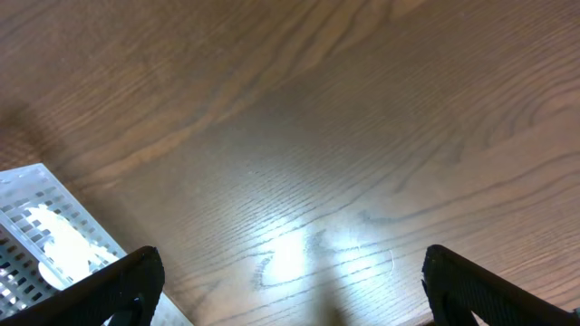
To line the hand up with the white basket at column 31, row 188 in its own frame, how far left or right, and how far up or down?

Left: 11.4in, then down: 3.7in.

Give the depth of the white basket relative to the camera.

12.9in.

